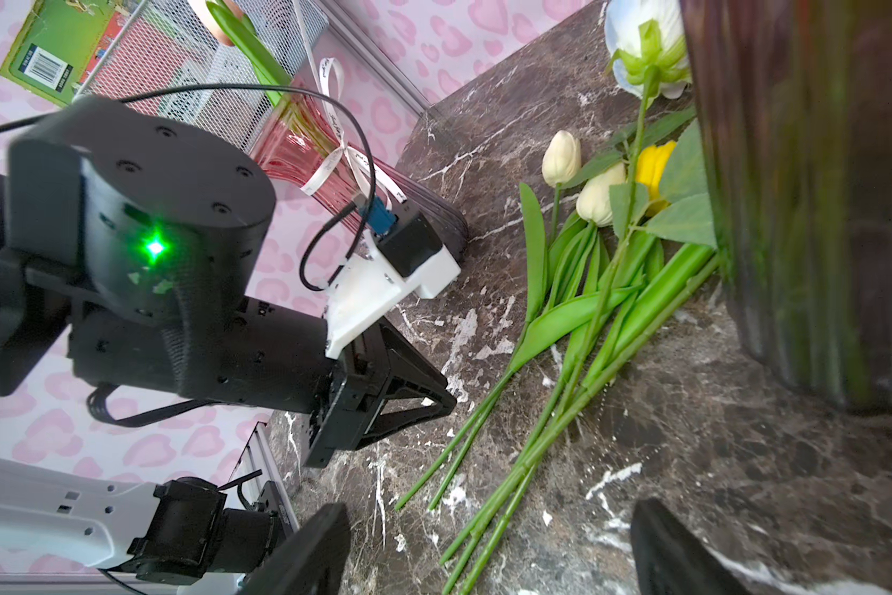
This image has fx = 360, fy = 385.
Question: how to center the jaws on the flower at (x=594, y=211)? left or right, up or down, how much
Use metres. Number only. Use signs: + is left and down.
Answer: [-0.082, -0.036]

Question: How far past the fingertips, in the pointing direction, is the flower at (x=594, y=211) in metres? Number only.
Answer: 0.212

